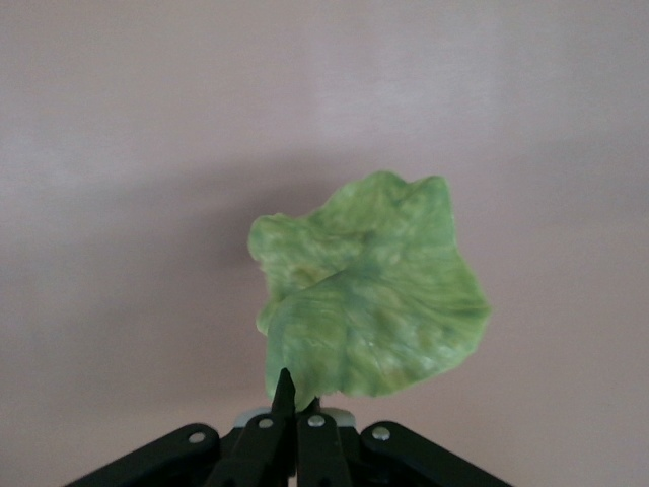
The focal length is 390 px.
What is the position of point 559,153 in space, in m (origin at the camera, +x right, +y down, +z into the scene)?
(0.265, -0.104, 0.444)

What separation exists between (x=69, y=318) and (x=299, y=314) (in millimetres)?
486

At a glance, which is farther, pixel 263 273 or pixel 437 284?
pixel 263 273

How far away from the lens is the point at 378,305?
0.149 metres

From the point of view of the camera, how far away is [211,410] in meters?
0.538

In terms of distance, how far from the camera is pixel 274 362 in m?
0.155

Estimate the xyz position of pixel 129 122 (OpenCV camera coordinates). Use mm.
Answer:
(-224, -139, 442)

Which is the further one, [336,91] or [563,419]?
[563,419]

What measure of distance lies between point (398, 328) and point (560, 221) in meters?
0.410

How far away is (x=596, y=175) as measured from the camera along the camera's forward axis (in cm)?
44.9

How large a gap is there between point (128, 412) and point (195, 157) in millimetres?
366

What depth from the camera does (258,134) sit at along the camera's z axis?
44.4 cm

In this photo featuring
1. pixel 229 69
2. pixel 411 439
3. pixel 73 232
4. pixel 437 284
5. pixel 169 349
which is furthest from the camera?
pixel 169 349

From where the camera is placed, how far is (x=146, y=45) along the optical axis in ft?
1.384

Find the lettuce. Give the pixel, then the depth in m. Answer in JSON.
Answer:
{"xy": [370, 294], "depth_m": 0.151}

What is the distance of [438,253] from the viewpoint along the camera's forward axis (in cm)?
15.3

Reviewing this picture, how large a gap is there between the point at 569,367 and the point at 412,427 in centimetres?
22.3

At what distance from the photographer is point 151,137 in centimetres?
44.7
